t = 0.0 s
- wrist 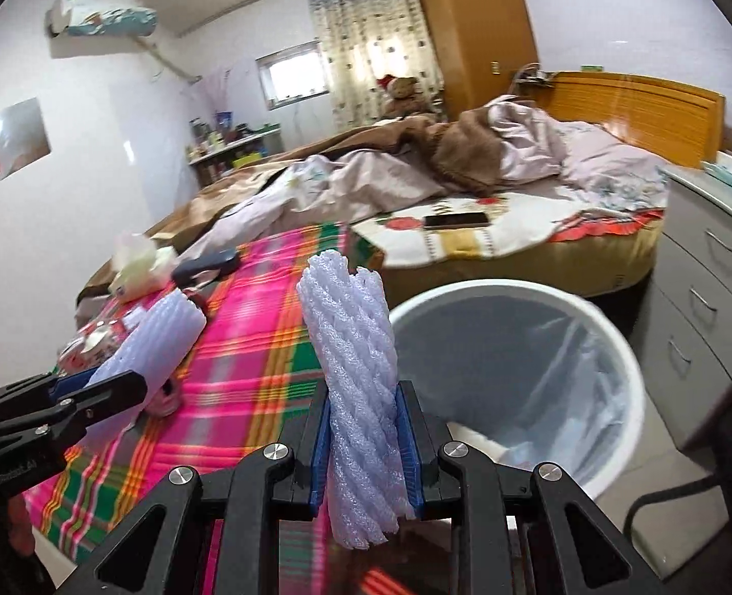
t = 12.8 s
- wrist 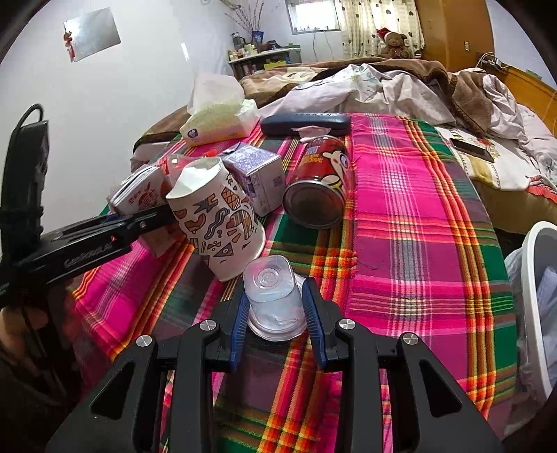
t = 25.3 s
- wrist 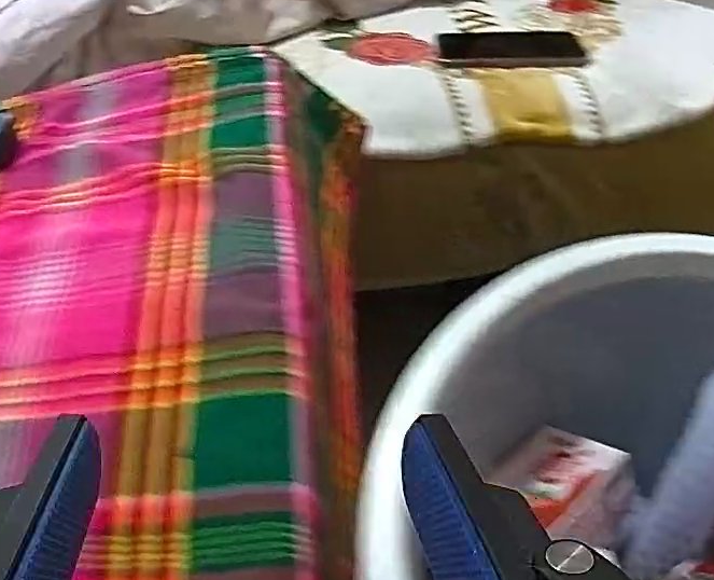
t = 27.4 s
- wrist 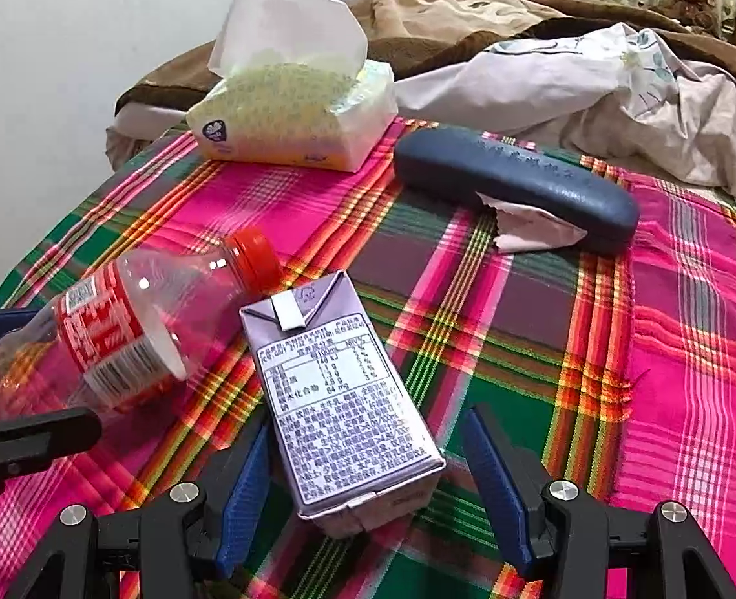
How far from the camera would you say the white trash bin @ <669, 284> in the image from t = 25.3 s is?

26.3 centimetres

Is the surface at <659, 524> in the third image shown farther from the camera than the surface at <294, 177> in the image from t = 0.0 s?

No

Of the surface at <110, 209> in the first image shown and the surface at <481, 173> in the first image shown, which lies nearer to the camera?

The surface at <481, 173> in the first image shown

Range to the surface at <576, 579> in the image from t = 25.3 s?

7.6 centimetres

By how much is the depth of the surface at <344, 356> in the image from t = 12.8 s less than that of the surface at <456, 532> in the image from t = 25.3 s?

2.8 centimetres

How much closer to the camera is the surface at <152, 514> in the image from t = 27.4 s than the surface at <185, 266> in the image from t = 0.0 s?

42.8 centimetres

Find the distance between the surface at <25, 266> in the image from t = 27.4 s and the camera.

23.8 centimetres

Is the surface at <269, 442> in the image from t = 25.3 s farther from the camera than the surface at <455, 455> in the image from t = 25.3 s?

Yes

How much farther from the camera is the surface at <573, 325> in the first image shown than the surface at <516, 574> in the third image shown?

17.4 centimetres

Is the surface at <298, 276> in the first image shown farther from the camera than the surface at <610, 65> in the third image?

No

